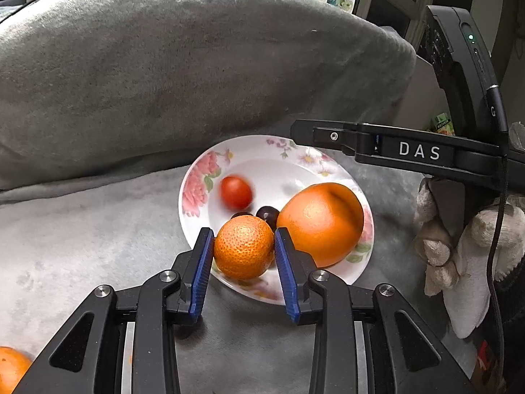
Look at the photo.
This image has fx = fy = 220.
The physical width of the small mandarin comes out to 3.7 cm.
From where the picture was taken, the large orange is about 14.2 cm away.
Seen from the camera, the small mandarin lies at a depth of 10.6 cm.
